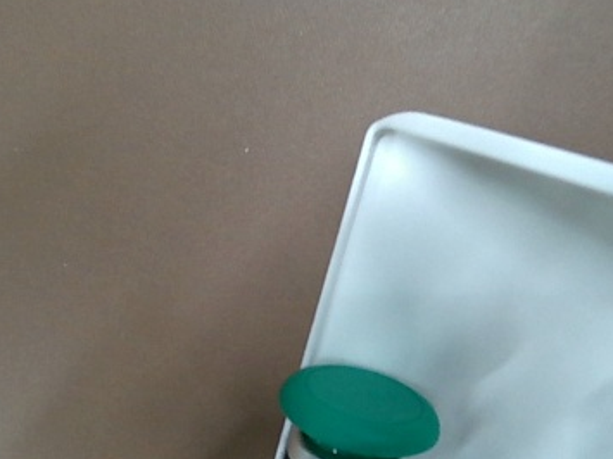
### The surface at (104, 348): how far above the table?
0.0 cm

